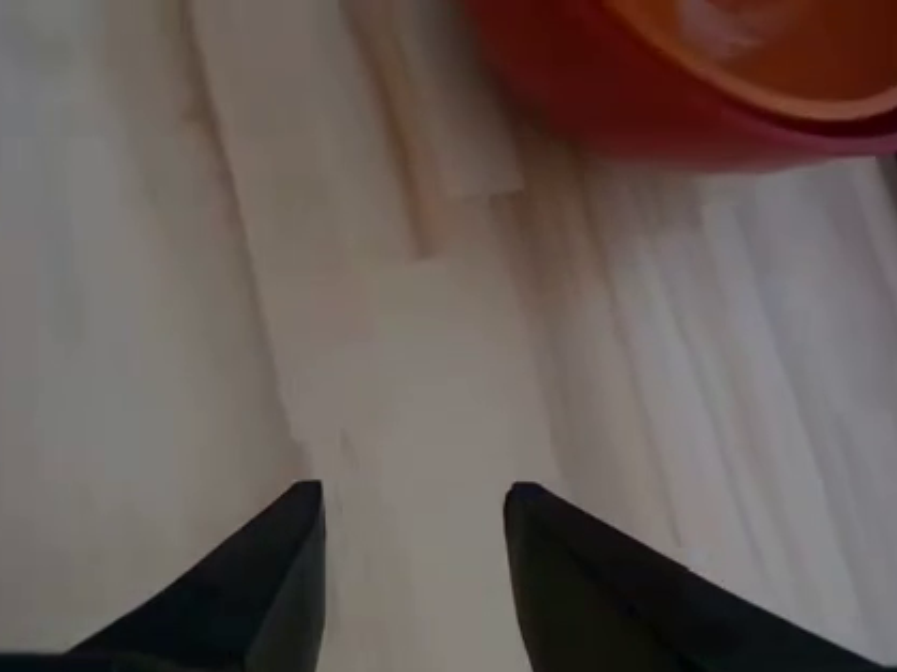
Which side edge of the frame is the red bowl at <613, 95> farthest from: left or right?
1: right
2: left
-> 2
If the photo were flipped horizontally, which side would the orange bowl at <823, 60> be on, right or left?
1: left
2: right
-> 1
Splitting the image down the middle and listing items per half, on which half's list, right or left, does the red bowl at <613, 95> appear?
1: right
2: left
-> 1
